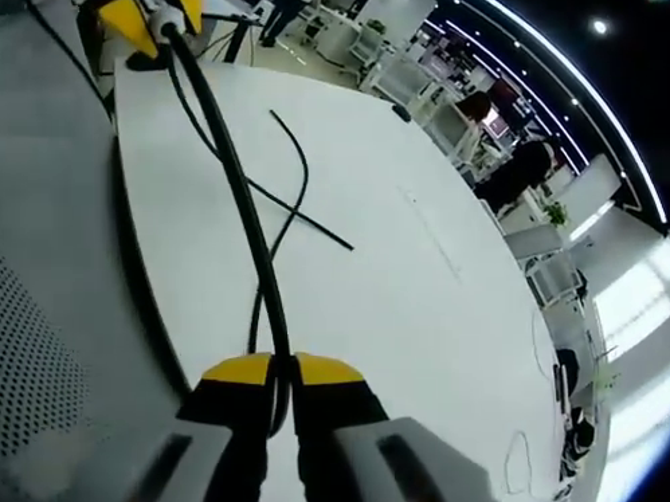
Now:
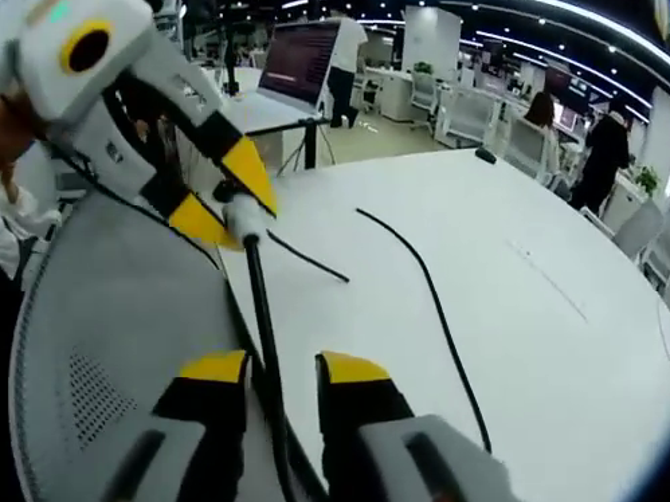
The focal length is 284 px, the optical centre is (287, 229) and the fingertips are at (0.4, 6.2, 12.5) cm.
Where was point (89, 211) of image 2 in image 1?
[10, 33]
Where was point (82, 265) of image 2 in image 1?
out of view
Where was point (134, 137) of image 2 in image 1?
out of view
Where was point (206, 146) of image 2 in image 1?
out of view
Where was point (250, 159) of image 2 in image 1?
out of view
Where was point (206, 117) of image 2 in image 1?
out of view
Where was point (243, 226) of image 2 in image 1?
[165, 17]
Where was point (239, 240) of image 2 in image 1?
[158, 31]
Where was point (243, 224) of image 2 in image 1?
[166, 16]
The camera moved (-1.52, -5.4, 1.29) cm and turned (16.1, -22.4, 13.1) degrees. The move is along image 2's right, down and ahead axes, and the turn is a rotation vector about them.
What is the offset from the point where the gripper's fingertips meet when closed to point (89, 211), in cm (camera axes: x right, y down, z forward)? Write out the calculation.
Match in image 1: (10, 33)
Lens distortion: too large to triangulate
Depth by eye: about 19.4 cm
Right of the camera: about -16.5 cm
Down from the camera: about -1.5 cm
Offset = (right, down, depth) - fingertips = (-16.5, -1.5, 19.4) - (0.4, 6.2, 12.5) = (-16.9, -7.7, 6.9) cm
Would the fingertips close on that exact spot? no
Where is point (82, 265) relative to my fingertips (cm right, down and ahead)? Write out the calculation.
Match in image 1: out of view, so can't triangulate
Depth by eye: about 16.5 cm
Right of the camera: about -14.8 cm
Down from the camera: about 2.6 cm
Offset = (right, down, depth) - fingertips = (-14.8, 2.6, 16.5) - (0.4, 6.2, 12.5) = (-15.2, -3.6, 4.0) cm
Would the fingertips close on that exact spot? no
